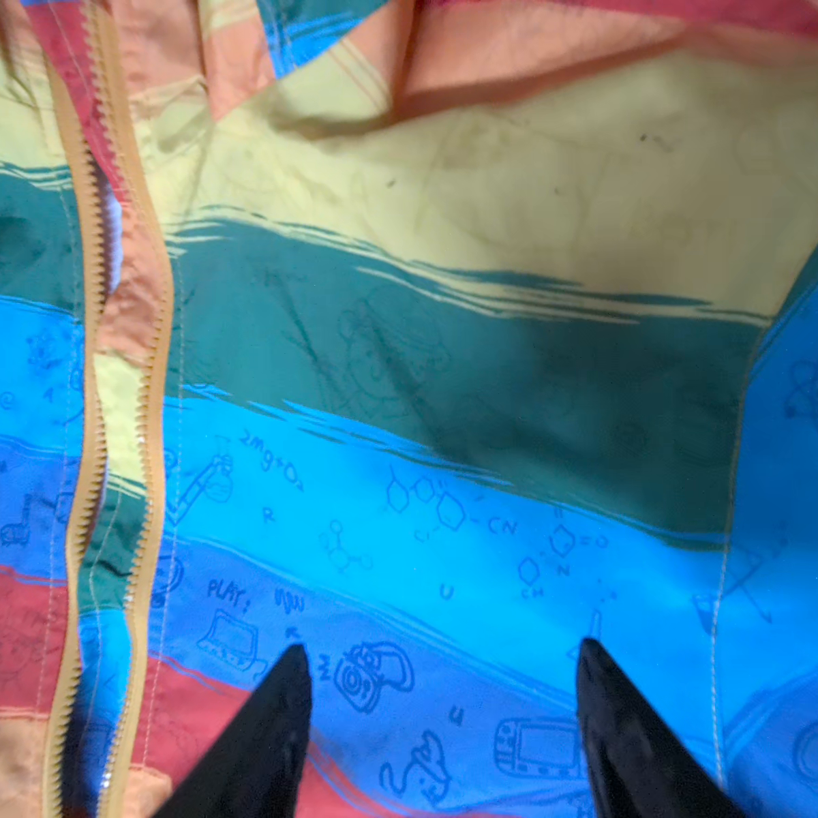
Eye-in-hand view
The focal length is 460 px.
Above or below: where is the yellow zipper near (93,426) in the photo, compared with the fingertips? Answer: above
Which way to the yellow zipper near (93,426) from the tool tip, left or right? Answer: left
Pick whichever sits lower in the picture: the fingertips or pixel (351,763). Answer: pixel (351,763)
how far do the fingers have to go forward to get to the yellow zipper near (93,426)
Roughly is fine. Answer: ~0.10 m
